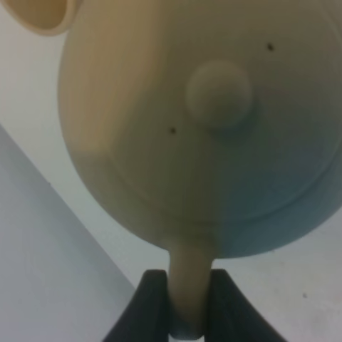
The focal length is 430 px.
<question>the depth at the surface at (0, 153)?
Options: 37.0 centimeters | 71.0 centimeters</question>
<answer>37.0 centimeters</answer>
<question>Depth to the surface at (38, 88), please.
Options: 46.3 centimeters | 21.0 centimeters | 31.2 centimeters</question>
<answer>31.2 centimeters</answer>
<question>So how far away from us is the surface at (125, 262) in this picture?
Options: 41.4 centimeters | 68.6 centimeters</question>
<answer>41.4 centimeters</answer>
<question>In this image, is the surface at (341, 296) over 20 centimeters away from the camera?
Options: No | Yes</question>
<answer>Yes</answer>
